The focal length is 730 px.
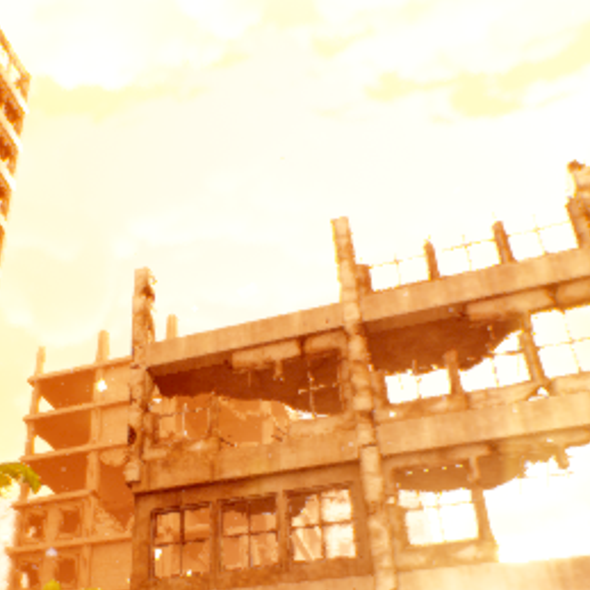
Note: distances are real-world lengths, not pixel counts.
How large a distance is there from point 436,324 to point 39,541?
107 ft

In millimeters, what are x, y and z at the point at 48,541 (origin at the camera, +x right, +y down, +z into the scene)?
(-14664, 14688, 40015)

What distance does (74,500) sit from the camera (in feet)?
136

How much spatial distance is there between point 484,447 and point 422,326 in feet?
11.8

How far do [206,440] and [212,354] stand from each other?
2157mm

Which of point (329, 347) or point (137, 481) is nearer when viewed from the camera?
point (137, 481)

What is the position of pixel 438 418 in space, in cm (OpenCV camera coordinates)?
(267, 248, 1430)

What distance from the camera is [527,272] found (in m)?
16.0

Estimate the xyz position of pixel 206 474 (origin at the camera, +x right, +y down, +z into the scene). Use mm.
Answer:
(-1852, 3782, 14601)

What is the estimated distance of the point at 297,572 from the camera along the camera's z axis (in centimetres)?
1302

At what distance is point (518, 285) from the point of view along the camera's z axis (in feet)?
51.8

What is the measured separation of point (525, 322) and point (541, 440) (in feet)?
8.59

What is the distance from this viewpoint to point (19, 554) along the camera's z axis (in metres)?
39.9

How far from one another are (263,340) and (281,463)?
123 inches

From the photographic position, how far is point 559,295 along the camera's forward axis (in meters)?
15.6

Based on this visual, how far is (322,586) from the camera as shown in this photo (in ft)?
41.5

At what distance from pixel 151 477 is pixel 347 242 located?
6.94 meters

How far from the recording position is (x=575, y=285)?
51.2 ft

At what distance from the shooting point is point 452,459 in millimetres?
13838

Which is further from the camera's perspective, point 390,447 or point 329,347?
point 329,347
